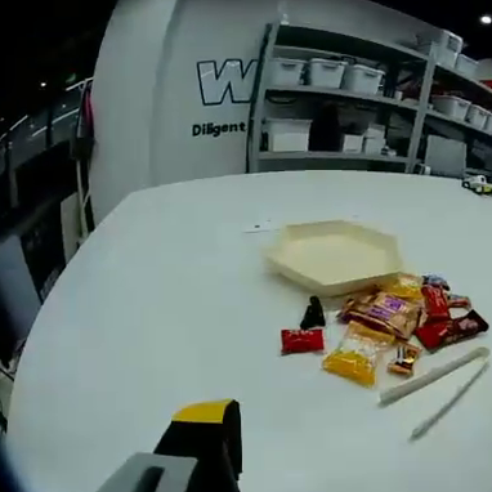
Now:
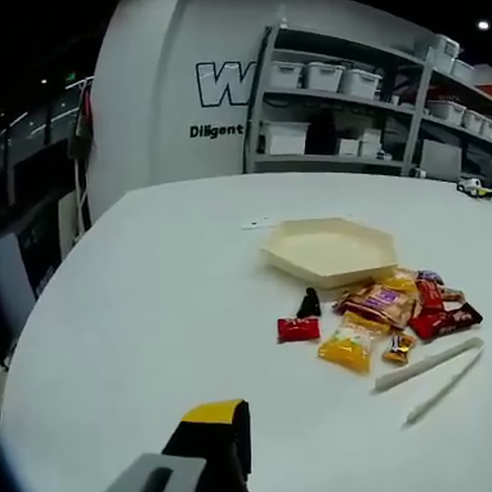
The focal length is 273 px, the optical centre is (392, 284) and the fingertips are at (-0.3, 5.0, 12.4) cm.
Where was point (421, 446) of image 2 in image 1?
[426, 460]
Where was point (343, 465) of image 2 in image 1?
[348, 479]
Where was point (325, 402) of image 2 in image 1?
[329, 416]
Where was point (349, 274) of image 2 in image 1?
[353, 282]
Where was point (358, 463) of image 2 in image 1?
[363, 477]
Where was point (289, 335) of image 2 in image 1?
[292, 347]
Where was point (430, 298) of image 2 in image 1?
[436, 305]
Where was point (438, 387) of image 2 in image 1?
[443, 399]
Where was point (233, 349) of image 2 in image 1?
[236, 361]
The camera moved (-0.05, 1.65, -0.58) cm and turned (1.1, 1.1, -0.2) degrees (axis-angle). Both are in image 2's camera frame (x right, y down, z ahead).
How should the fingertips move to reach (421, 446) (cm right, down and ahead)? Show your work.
In image 1: (426, 460)
Lens distortion: too large to triangulate
Estimated depth ≈ 19.2 cm
Right of the camera ≈ 2.3 cm
Down from the camera ≈ 13.0 cm
From the fingertips = (right, down, depth) - fingertips = (2.3, 13.0, 19.2) - (-0.3, 5.0, 12.4) = (2.6, 8.0, 6.8) cm
Between the fingers? no
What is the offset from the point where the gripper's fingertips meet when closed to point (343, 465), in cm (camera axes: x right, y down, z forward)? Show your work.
In image 1: (348, 479)
Lens distortion: too large to triangulate
Estimated depth ≈ 16.6 cm
Right of the camera ≈ -3.6 cm
Down from the camera ≈ 13.3 cm
From the fingertips = (right, down, depth) - fingertips = (-3.6, 13.3, 16.6) - (-0.3, 5.0, 12.4) = (-3.3, 8.3, 4.2) cm
Between the fingers? no
